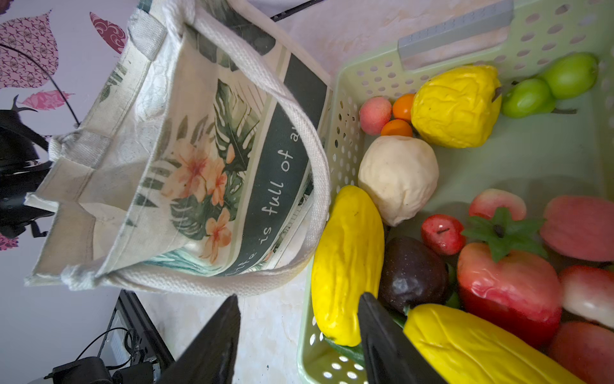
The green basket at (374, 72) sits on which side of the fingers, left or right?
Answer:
From what I can see, right.
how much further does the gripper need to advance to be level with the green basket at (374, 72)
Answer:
0.193 metres forward.
